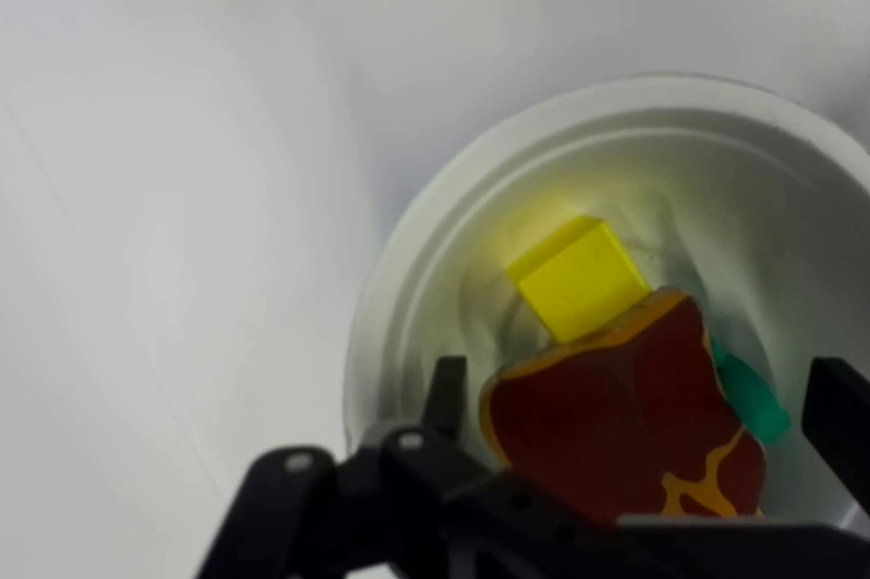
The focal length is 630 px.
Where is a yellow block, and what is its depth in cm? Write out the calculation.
Location: (579, 277)
Edges: (533, 310), (623, 248)
Size in pixels = √((623 - 533)² + (310 - 248)²) = 109 px
Physical size ≈ 3.2 cm
Distance = focal length · physical size / size in pixels = 630 · 3.2 / 109 = 18.5 cm
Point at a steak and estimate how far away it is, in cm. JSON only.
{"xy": [623, 419], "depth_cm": 16.9}
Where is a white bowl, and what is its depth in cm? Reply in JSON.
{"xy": [658, 93], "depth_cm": 13.8}
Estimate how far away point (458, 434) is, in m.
0.127
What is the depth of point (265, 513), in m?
0.095
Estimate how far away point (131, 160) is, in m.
0.194
